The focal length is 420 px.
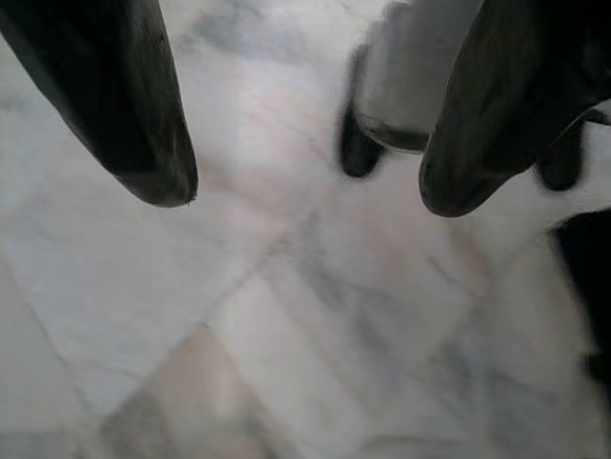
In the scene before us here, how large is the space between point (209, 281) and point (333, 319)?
192 millimetres

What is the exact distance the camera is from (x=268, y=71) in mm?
616

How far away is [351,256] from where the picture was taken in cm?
62.2

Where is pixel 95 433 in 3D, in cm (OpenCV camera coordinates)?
(-31.8, 30.8, 61.9)

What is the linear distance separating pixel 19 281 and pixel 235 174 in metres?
0.366

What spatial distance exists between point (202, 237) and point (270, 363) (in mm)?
213

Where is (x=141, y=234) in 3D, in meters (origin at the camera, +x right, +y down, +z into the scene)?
(-0.245, 0.007, 0.624)

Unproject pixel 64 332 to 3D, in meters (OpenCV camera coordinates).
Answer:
(-0.363, 0.155, 0.622)

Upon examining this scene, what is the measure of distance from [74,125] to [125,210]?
1.984 ft

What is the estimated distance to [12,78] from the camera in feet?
2.044

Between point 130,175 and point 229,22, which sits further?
point 229,22

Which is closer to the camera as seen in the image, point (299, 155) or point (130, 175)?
point (130, 175)

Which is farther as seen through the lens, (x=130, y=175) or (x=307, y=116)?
(x=307, y=116)

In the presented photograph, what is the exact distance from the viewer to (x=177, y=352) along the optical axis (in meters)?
0.619

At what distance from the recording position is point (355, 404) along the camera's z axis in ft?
2.028

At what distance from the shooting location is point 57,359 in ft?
2.039

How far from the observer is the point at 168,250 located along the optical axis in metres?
0.623

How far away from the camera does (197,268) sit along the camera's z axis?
24.51 inches

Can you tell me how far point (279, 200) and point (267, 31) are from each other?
247 mm

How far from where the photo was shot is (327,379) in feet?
2.027

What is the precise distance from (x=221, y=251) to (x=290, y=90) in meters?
0.257
